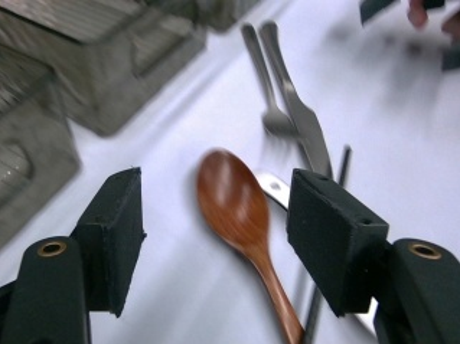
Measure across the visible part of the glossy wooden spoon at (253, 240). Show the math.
Real size ≈ 10.7 cm
Opposite edges: (204, 154), (297, 317)
Size in pixels = √((297 − 204)² + (317 − 154)²) = 188 px
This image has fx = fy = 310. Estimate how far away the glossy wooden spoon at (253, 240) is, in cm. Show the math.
Distance = focal length × real size / size in pixels = 310 × 10.7 / 188 = 17.6 cm
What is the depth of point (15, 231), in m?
0.178
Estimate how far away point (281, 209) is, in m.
0.206
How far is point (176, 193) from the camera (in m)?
0.207
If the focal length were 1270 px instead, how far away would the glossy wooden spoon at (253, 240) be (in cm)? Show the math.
Distance = focal length × real size / size in pixels = 1270 × 10.7 / 188 = 72.3 cm
